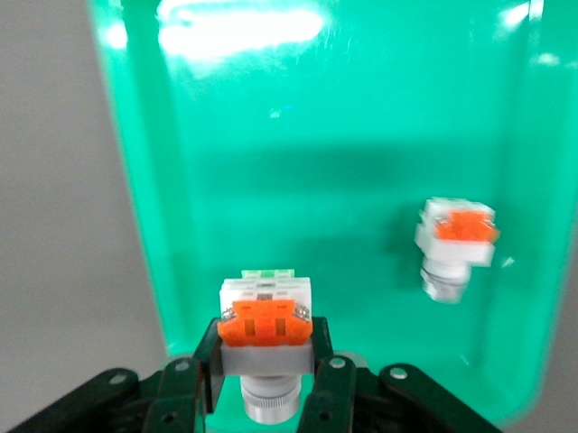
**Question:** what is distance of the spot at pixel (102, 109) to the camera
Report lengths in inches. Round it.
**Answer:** 9 in.

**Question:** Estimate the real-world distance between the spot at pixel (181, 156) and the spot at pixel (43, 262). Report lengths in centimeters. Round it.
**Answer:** 14 cm.

